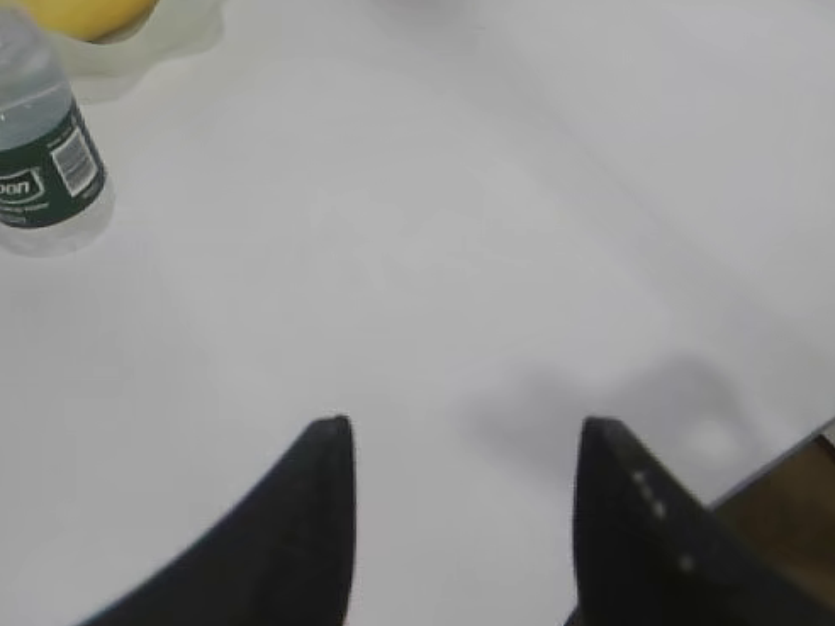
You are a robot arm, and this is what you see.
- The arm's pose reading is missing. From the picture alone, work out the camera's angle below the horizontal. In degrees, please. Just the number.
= 56
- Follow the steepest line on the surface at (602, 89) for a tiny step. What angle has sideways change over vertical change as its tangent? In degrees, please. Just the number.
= 90
